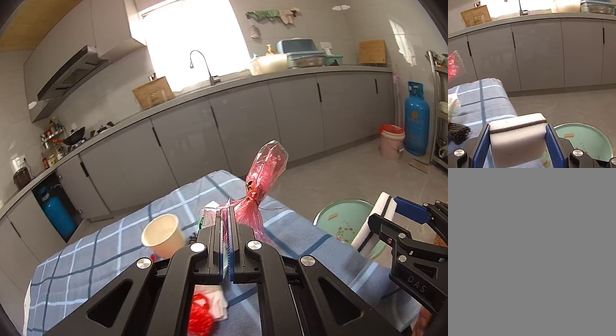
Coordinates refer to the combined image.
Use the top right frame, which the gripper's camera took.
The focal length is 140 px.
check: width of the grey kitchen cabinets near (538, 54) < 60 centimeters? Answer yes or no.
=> Yes.
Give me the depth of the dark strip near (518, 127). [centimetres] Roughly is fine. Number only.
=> 12
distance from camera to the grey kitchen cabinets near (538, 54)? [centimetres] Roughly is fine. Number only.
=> 116
